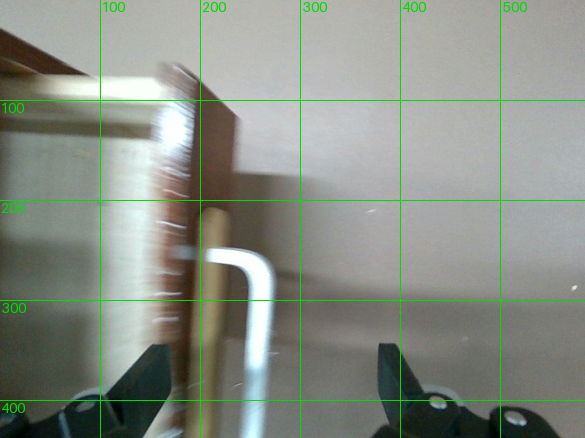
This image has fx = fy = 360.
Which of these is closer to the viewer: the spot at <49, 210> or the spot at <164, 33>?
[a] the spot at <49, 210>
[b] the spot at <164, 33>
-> [a] the spot at <49, 210>
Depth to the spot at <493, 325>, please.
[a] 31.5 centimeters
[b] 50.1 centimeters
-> [a] 31.5 centimeters
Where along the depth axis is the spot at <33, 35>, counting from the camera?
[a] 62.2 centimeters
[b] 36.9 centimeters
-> [b] 36.9 centimeters
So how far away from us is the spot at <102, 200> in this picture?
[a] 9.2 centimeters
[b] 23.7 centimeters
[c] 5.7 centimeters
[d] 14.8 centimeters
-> [b] 23.7 centimeters
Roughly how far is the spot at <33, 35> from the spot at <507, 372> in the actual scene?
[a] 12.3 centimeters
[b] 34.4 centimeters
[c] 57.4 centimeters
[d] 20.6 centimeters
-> [c] 57.4 centimeters
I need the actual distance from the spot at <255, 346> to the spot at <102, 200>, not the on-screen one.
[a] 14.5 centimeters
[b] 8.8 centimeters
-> [a] 14.5 centimeters
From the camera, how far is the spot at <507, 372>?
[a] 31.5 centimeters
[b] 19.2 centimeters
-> [a] 31.5 centimeters
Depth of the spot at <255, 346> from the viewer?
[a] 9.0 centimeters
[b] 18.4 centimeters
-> [b] 18.4 centimeters
